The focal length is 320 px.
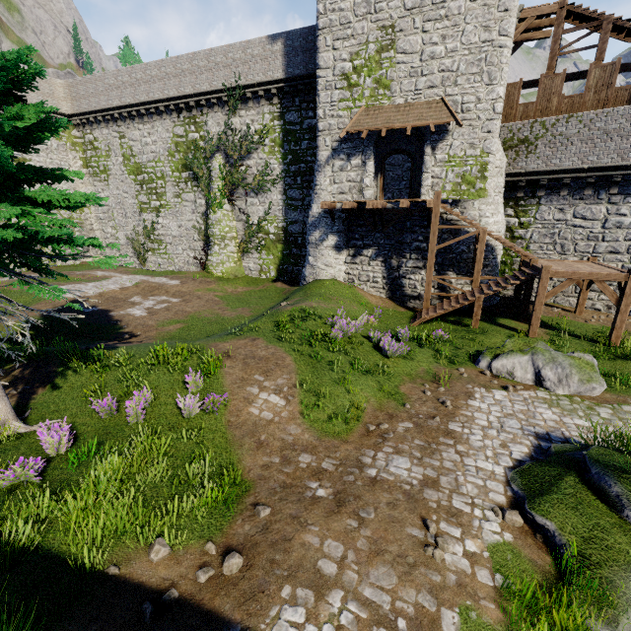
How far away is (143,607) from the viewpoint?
4086 mm

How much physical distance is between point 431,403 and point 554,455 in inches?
129

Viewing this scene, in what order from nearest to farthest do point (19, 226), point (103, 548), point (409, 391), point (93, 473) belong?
point (103, 548)
point (93, 473)
point (19, 226)
point (409, 391)

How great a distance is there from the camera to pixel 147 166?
2745 cm

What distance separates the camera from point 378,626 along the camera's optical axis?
13.7ft

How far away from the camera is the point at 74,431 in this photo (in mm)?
7051

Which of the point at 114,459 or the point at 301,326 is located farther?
the point at 301,326

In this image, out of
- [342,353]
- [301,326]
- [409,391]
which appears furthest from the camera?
[301,326]

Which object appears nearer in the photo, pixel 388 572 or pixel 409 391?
pixel 388 572

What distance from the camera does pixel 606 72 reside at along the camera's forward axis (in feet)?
50.1

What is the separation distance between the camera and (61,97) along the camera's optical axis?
2755cm

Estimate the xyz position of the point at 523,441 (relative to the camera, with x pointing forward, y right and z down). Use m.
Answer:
(8.25, 5.43, 3.29)

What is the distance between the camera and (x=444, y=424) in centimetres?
894

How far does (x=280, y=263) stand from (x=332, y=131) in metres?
10.4

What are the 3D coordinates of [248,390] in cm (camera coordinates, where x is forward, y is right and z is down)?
(935, -197, 224)

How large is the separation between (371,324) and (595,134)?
14.4 m

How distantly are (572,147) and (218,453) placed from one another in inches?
838

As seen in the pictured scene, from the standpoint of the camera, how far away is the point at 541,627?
4.40 metres

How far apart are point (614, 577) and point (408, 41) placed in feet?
69.8

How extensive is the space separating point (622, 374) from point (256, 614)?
46.8 feet

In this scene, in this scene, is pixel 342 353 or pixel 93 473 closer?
pixel 93 473

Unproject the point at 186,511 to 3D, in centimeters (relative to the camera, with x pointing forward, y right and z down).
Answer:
(545, -222, 338)

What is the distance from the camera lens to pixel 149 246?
2995 cm
